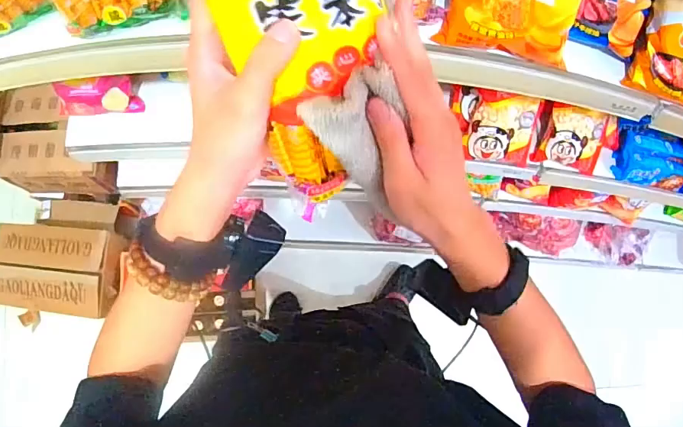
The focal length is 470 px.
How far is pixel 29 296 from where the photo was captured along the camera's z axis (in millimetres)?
1120

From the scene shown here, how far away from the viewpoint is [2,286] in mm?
1089

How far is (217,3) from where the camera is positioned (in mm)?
252

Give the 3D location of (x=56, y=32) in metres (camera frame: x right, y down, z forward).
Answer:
(-0.291, -0.212, 0.419)

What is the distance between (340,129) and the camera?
291 millimetres

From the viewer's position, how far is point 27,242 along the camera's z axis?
111.8 cm

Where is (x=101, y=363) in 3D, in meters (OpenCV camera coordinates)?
(-0.202, 0.127, 0.349)

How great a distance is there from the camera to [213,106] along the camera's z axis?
0.28 m

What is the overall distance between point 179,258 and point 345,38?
0.20 metres

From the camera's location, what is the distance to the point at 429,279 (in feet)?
1.36

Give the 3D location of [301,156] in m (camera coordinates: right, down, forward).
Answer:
(-0.027, -0.040, 0.329)

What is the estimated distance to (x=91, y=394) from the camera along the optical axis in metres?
0.34

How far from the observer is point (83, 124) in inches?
29.53
